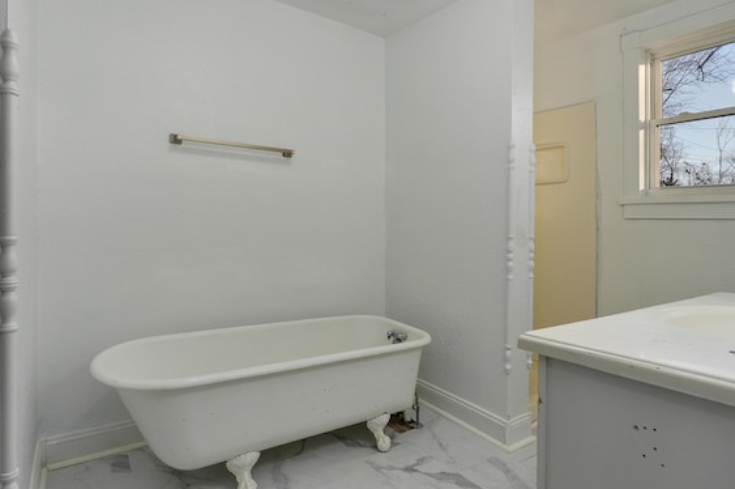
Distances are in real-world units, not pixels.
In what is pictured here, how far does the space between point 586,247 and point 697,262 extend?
1.81 ft

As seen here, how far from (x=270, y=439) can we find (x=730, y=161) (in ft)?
8.25

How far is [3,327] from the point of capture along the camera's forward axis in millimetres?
891

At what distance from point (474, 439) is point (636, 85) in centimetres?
206

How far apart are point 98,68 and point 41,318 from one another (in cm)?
111

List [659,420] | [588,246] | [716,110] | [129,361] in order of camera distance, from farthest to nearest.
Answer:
[588,246] → [716,110] → [129,361] → [659,420]

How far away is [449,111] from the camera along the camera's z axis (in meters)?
2.31

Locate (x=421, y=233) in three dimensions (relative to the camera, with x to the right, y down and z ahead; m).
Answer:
(0.32, -0.07, 2.53)

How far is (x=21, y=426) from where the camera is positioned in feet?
3.93

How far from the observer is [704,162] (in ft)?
7.16

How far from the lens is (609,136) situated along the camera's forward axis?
95.9 inches

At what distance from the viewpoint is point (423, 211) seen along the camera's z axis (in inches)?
98.6

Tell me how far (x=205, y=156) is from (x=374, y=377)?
136 centimetres

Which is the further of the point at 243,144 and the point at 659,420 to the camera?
the point at 243,144

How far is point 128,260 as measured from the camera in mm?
1948

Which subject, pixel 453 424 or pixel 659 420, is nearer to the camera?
pixel 659 420

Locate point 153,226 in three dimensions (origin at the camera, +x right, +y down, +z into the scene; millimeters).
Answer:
(-1021, -85, 1996)

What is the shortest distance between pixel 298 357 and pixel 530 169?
154 cm

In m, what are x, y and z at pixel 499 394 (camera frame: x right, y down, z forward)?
(0.64, 0.73, 2.07)

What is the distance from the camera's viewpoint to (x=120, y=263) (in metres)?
1.93

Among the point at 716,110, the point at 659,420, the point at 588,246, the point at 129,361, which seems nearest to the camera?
the point at 659,420

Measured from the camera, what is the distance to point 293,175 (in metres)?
2.41
